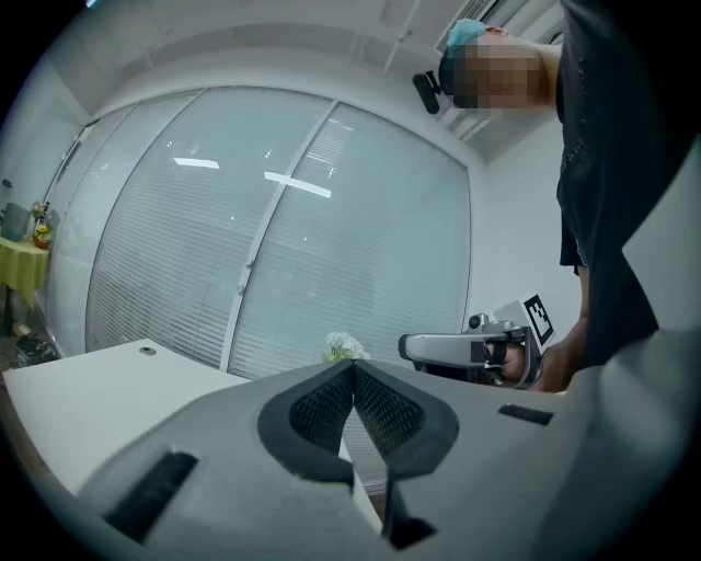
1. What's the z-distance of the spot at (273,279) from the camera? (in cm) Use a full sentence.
The estimated depth of the spot at (273,279) from the camera is 61 cm.
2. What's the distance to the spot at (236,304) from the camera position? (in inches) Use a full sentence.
The spot at (236,304) sits 22 in from the camera.
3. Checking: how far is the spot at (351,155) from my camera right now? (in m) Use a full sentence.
The spot at (351,155) is at a depth of 0.76 m.
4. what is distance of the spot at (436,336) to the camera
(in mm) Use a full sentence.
The distance between the lens and the spot at (436,336) is 143 mm.
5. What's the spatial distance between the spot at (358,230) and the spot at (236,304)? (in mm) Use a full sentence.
Measured point to point, the spot at (358,230) and the spot at (236,304) are 590 mm apart.
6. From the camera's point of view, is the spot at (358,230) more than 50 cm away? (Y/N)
Y
